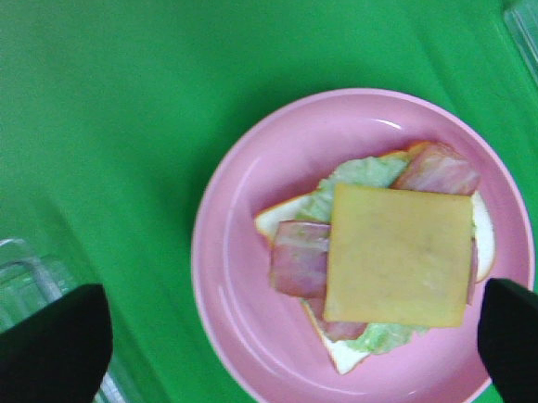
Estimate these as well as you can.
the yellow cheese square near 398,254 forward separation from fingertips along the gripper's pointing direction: 13.9 centimeters.
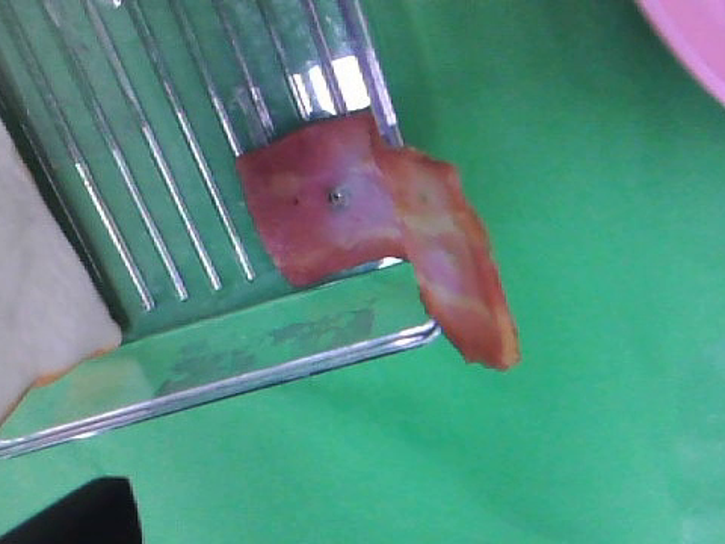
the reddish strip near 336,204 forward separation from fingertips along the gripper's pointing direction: 11.1 centimeters.
